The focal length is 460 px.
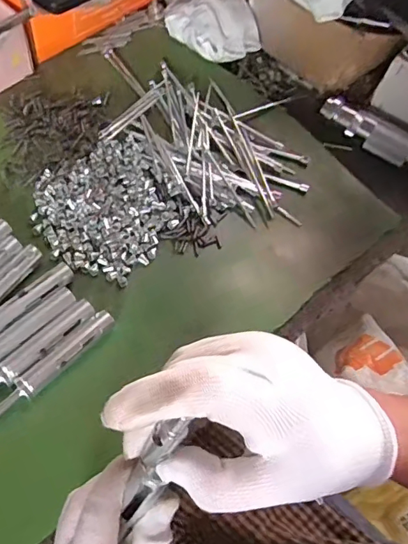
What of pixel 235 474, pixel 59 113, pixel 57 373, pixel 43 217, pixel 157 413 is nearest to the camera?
pixel 157 413

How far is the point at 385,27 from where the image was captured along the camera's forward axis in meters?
0.474

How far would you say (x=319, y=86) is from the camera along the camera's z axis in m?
0.512

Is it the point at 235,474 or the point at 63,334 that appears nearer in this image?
the point at 235,474

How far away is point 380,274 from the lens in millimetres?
614

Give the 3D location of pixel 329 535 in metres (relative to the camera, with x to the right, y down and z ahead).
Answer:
(0.113, 0.244, 0.424)

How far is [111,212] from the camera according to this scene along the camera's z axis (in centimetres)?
40.9

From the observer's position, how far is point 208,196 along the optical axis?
42.9 centimetres

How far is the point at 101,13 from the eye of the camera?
0.492m

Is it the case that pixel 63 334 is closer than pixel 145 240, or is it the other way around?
pixel 63 334

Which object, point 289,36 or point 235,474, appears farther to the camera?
point 289,36

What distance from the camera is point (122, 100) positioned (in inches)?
18.84

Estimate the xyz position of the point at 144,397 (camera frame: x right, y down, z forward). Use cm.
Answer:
(-2.4, 5.0, 17.6)

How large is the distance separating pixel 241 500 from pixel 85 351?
0.589 ft

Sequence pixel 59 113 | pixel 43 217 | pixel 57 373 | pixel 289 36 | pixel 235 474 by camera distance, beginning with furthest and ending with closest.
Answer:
1. pixel 289 36
2. pixel 59 113
3. pixel 43 217
4. pixel 57 373
5. pixel 235 474

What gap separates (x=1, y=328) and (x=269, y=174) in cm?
27.6

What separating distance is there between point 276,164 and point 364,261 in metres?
0.118

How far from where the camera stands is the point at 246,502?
0.202m

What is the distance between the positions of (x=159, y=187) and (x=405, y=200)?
22.4 centimetres

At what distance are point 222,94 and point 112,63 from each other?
0.394 feet

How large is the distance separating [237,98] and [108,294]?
0.248 m

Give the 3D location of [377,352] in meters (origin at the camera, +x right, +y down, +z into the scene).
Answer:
(0.167, 0.084, 0.490)

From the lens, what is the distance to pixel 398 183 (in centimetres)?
47.8
